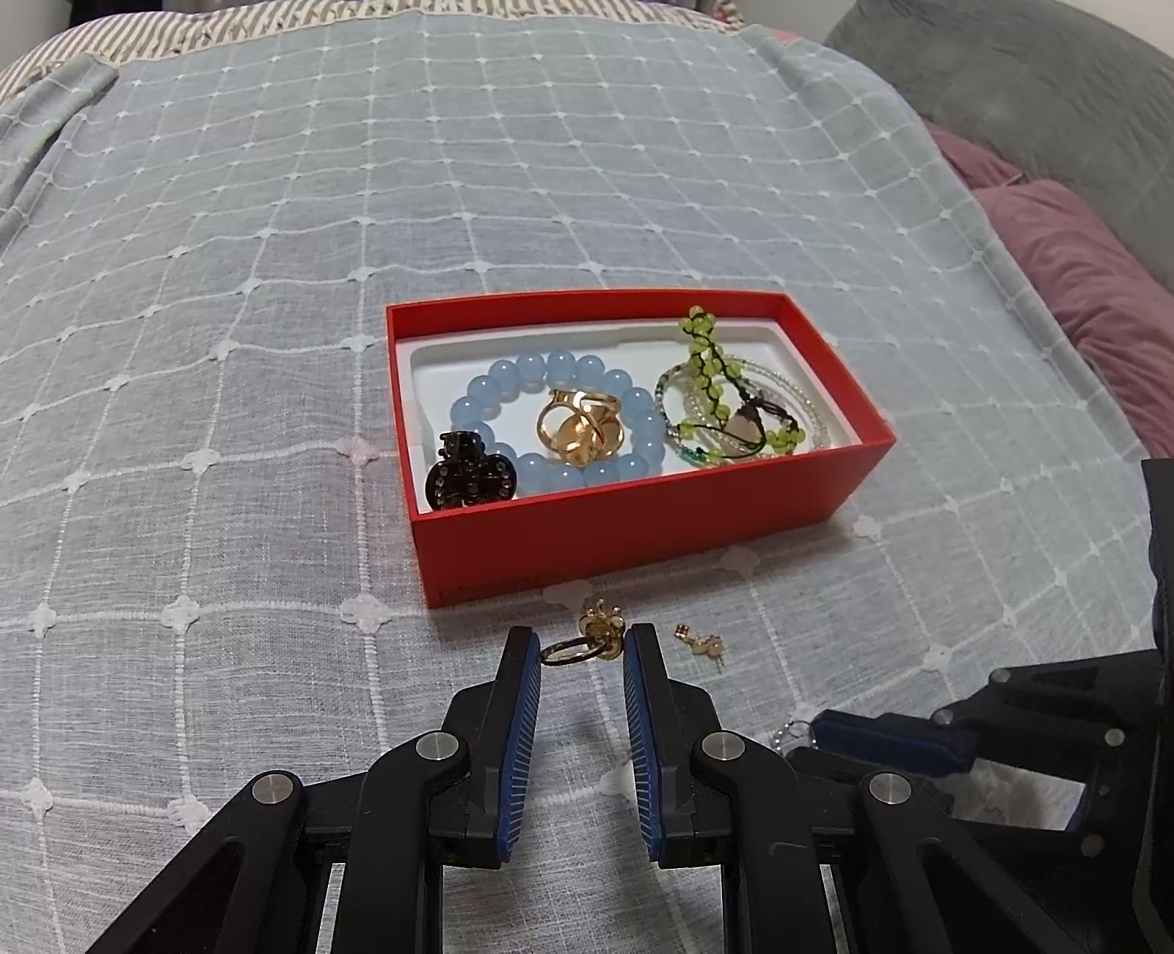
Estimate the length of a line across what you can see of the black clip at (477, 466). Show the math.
Real span ≈ 2.4 cm
Opposite edges: (428, 472), (512, 463)
Span in the image = sqrt((512 - 428)^2 + (472 - 463)^2) = 84 px
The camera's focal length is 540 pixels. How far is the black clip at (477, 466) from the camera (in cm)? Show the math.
Distance from the camera = focal length * real span / span in the image = 540 * 2.4 / 84 = 15.4 cm
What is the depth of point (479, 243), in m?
0.322
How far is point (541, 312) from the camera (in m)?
0.202
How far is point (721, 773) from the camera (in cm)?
7.2
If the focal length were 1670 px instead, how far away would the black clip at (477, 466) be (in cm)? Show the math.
Distance from the camera = focal length * real span / span in the image = 1670 * 2.4 / 84 = 47.7 cm
